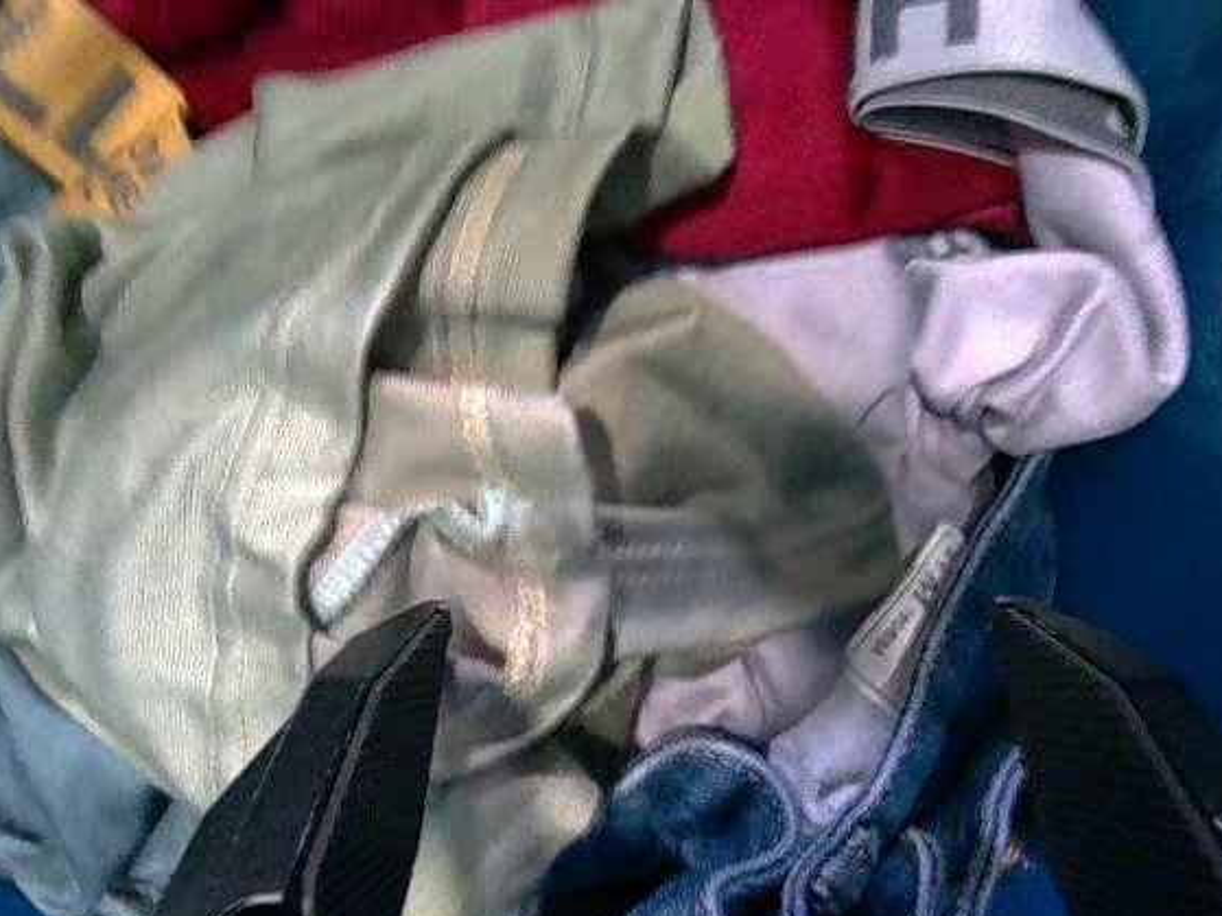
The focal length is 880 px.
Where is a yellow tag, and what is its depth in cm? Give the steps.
Pixel: (64, 88)
Opposite edges: (20, 151), (128, 42)
Span in pixels = sqrt((128 - 20)^2 + (151 - 42)^2) = 153 px
Physical span ≈ 3.2 cm
Depth = focal length * physical span / span in pixels = 880 * 3.2 / 153 = 18.4 cm
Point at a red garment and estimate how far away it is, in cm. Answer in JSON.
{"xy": [812, 180], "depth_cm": 15.9}
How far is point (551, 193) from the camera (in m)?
0.130
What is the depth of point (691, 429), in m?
0.136
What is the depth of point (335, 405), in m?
0.123
